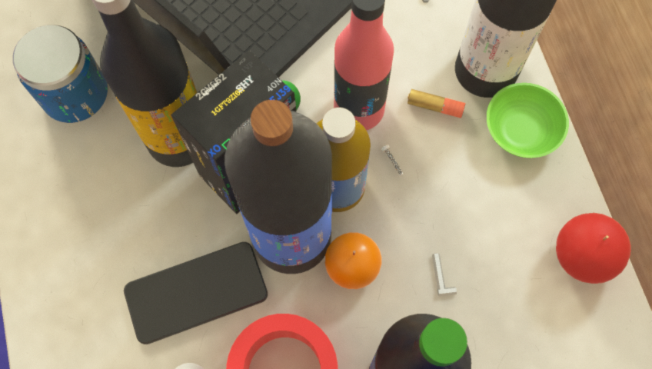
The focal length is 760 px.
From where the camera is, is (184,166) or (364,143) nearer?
(364,143)

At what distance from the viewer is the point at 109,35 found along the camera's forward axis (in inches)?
25.64

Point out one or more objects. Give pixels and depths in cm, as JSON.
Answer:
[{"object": "bottle", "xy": [282, 186], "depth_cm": 59.0}, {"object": "phone", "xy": [194, 293], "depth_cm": 81.1}]

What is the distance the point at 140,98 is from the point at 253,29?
25.2cm

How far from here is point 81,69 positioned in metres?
0.816

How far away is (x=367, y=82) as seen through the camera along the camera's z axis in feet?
2.516

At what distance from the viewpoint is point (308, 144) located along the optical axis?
58.9 cm

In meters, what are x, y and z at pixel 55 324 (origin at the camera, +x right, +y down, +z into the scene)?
(-0.289, 0.149, 0.809)

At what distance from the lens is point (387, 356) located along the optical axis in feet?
1.961

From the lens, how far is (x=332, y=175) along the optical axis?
0.739 meters

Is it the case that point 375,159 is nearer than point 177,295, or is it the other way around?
point 177,295

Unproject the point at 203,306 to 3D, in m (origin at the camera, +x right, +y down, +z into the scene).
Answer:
(-0.130, 0.130, 0.806)

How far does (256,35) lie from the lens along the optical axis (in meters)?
0.910

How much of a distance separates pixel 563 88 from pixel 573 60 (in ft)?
0.261

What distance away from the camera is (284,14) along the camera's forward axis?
92.0 centimetres

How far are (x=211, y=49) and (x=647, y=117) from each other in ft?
2.440

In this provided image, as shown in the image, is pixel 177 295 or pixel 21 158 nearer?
pixel 177 295

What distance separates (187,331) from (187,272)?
63mm
